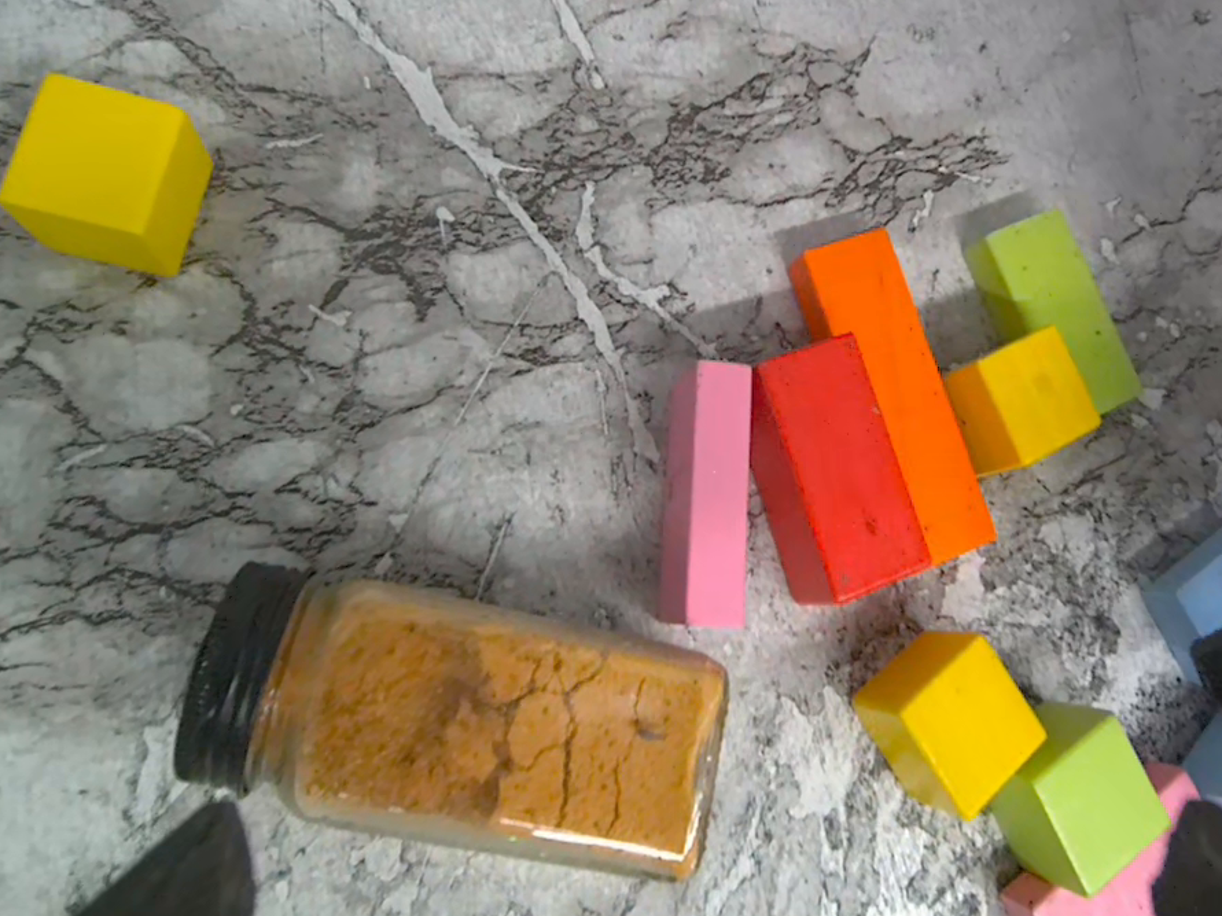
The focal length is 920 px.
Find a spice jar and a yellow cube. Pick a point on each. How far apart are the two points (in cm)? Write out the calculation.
Spice jar: at (427, 716), depth ≈ 17.9 cm
Yellow cube: at (106, 179), depth ≈ 19.8 cm
Difference across the image ≈ 12.5 cm
Depth difference = 19.8 - 17.9 = 1.9 cm
Total distance = sqrt(difference across the image^2 + depth difference^2) = sqrt(12.5^2 + 1.9^2) = 12.6 cm
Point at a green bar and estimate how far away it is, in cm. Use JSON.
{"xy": [1031, 269], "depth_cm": 27.3}
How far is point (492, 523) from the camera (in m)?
0.230
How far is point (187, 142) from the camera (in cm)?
21.1
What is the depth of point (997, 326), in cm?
28.1
